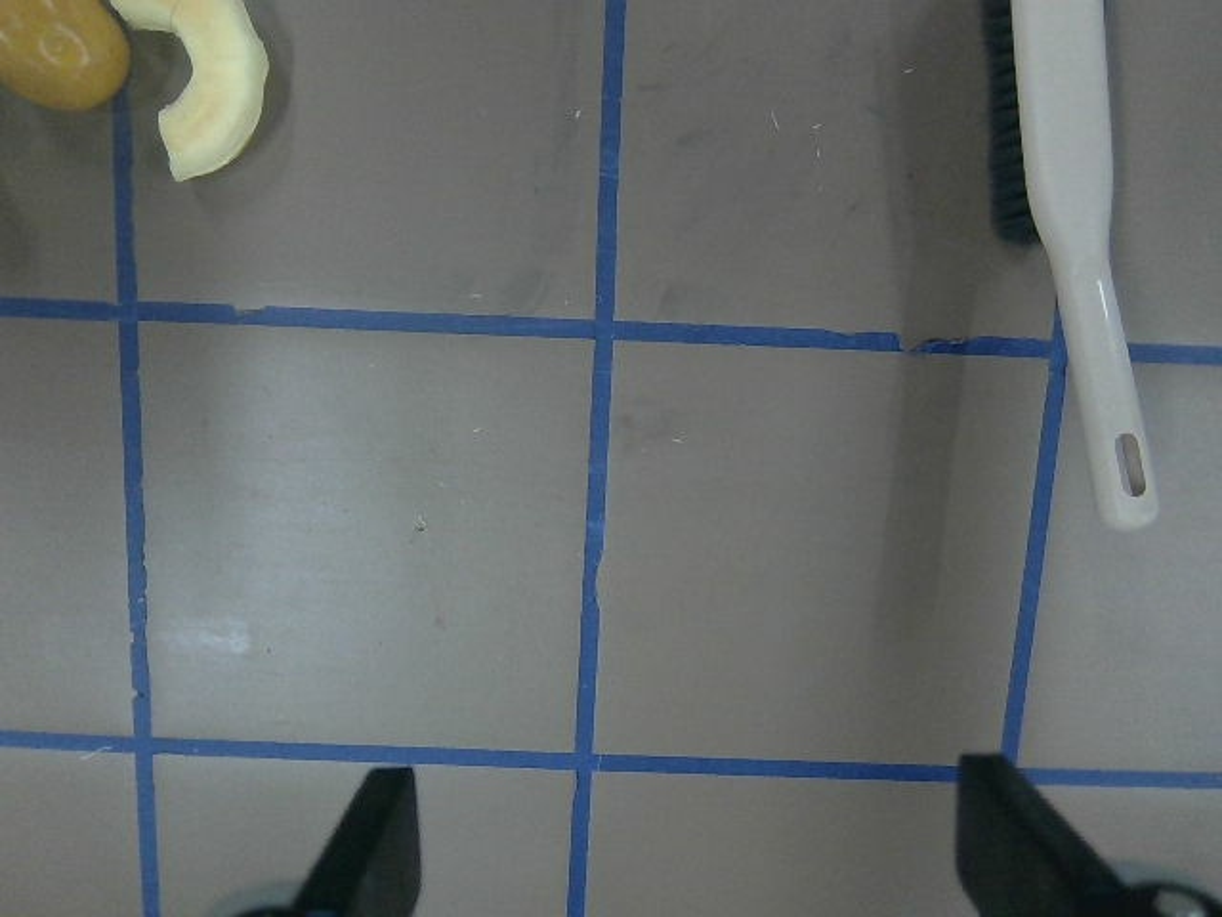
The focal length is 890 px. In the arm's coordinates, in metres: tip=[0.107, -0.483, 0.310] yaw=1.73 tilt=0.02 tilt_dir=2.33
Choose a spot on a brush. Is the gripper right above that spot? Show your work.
Brush: pixel (1051, 109)
Going straight down, the gripper lands at: (633, 516)
Error right in the picture ~ 0.187 m
Error up in the picture ~ 0.185 m
Picture right, in the arm's axes = (cos(yaw), sin(yaw)) = (cos(1.73), sin(1.73)) = (-0.159, 0.987)
Picture up, in the arm's axes = (-sin(yaw), cos(yaw)) = (-0.987, -0.159)
Move = error right * picture right + error up * picture up = 0.187 * (-0.159, 0.987) + 0.185 * (-0.987, -0.159) = (-0.212, 0.155) m
Goal = tip + move = (0.107, -0.483) + (-0.212, 0.155) = (-0.105, -0.328) m
Length of the move = sqrt((-0.212)**2 + 0.155**2) = 0.263 m
Lined up (within 0.02 m)? 0.263 >= 0.02, so no
